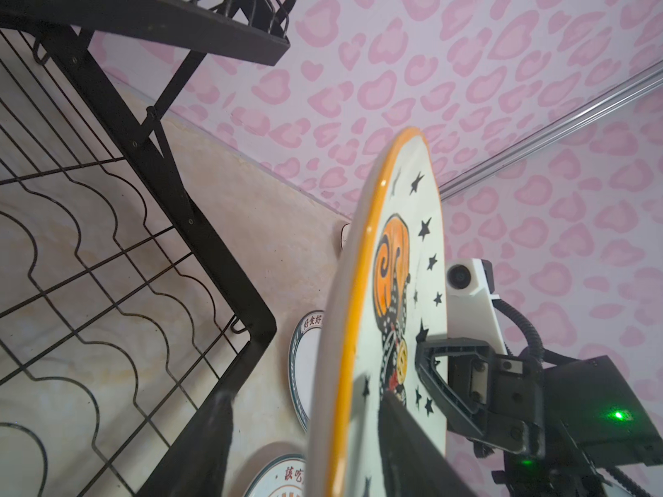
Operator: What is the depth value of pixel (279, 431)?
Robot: 35.2 cm
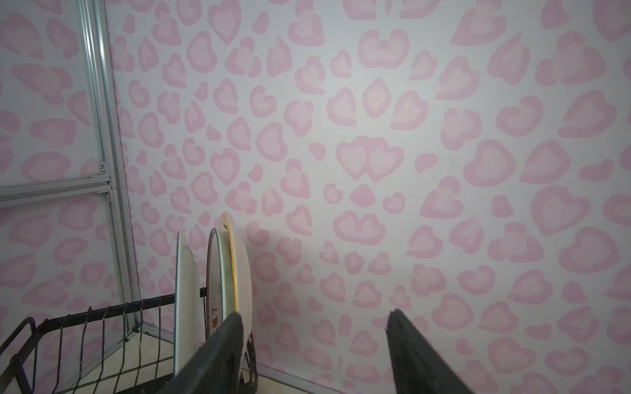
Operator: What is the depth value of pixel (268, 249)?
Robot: 50.0 cm
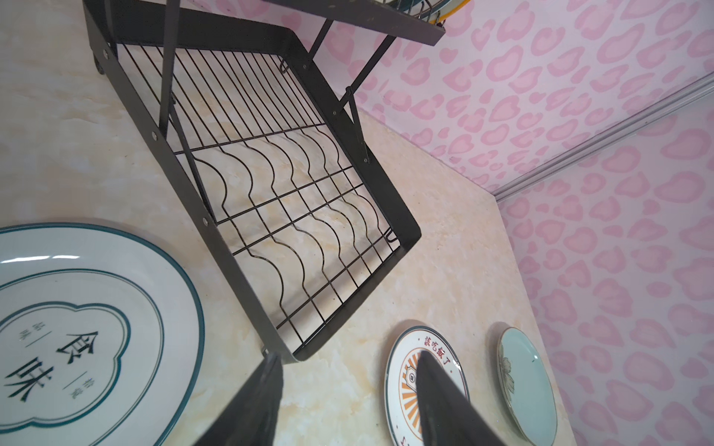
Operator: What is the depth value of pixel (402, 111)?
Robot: 64.1 cm
